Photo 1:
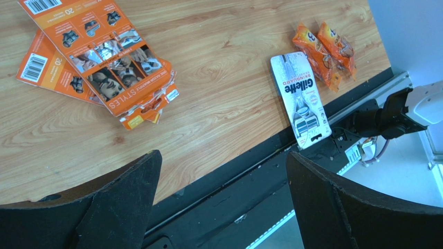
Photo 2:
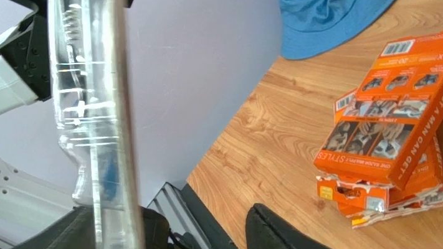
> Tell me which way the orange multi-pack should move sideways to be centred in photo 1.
right
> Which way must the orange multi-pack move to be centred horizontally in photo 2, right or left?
left
